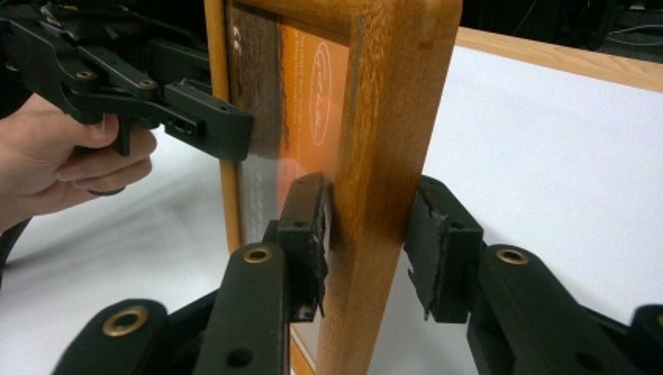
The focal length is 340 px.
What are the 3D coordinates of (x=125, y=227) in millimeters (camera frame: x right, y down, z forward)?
(-174, 34, 287)

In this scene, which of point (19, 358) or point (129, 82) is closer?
point (129, 82)

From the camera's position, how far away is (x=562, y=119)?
27.6 centimetres

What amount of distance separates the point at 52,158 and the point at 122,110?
0.240 feet

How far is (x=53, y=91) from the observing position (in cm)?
14.5

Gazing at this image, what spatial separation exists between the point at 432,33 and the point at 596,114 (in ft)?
0.928

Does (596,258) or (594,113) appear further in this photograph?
(594,113)

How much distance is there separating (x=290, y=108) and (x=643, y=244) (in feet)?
0.688

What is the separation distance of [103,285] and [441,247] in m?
0.261

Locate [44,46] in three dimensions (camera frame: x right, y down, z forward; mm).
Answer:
(-118, -58, 140)

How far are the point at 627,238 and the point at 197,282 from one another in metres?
0.264

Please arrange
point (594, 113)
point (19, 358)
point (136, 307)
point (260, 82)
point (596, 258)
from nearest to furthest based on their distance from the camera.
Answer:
point (136, 307)
point (260, 82)
point (596, 258)
point (19, 358)
point (594, 113)

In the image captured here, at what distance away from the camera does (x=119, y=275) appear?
9.78 inches

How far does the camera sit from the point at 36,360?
211mm

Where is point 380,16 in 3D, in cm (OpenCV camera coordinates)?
(0.9, -3.2, 6.4)

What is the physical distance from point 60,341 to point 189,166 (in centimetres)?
17.3

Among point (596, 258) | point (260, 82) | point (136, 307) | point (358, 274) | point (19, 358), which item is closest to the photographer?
point (136, 307)

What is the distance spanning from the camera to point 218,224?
268 millimetres

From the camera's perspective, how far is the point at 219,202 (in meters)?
0.288

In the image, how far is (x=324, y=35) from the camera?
0.084 meters

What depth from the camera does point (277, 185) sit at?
136 mm

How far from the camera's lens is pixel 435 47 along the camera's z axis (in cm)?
6.9
